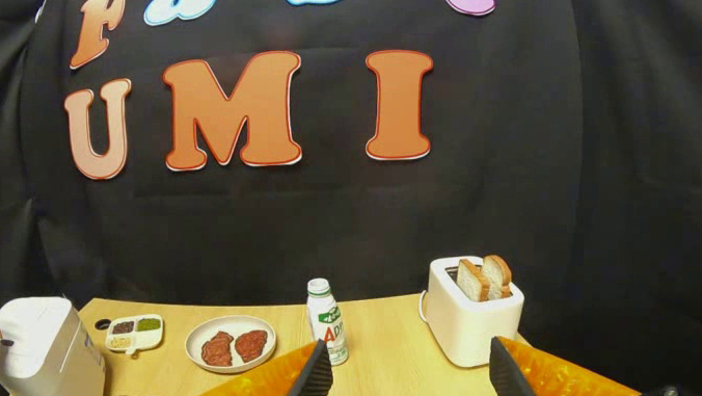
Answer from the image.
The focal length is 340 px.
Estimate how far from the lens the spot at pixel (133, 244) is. 82.9 centimeters
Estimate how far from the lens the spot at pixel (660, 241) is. 52.8 centimeters
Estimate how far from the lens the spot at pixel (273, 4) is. 68.9 centimeters
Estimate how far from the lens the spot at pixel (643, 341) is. 51.6 centimeters
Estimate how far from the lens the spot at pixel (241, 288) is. 86.1 centimeters
